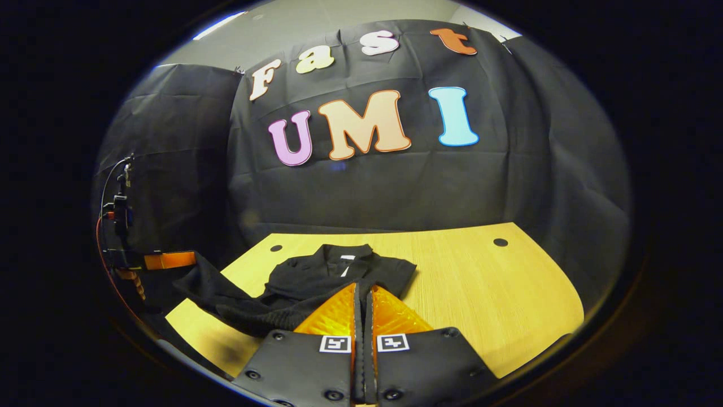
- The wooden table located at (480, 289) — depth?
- 35 centimeters
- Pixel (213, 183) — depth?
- 92 centimeters
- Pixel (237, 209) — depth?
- 116 centimeters
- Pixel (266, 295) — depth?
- 40 centimeters
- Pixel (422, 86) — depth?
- 54 centimeters
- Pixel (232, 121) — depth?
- 85 centimeters
